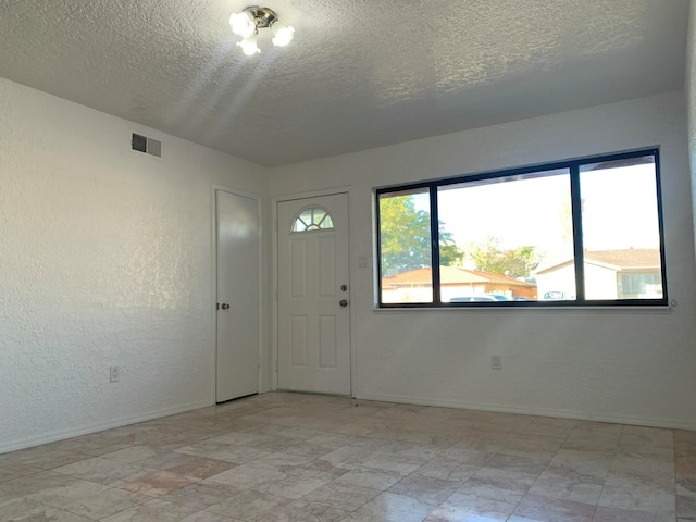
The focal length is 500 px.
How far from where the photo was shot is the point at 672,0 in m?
2.57

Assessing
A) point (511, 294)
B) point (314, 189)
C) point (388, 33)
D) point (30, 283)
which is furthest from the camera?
point (314, 189)

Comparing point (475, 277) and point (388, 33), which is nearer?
point (388, 33)

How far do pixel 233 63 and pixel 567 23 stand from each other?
197cm

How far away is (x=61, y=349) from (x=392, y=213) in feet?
9.98

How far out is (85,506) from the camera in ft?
7.68

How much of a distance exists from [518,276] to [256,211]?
276 centimetres

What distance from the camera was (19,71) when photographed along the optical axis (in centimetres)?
319

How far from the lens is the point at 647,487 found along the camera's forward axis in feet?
8.10

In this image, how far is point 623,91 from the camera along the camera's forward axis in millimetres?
3660

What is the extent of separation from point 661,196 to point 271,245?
367 cm

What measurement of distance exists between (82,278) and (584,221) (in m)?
3.89

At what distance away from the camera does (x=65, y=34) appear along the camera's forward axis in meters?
2.78

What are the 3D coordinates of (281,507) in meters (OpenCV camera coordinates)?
(-0.31, 1.12, 2.29)

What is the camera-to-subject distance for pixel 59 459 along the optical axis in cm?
304

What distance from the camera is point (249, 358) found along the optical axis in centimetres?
512

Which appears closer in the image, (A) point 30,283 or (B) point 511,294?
(A) point 30,283

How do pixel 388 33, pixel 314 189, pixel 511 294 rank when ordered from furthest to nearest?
pixel 314 189 > pixel 511 294 > pixel 388 33

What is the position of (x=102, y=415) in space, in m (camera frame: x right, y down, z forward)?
(-1.84, 1.16, 3.75)

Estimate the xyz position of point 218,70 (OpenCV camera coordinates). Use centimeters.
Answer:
(-84, -123, 323)

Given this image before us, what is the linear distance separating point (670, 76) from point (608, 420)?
2491 mm

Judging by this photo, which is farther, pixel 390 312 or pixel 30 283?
pixel 390 312

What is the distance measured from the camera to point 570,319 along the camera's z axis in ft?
13.0
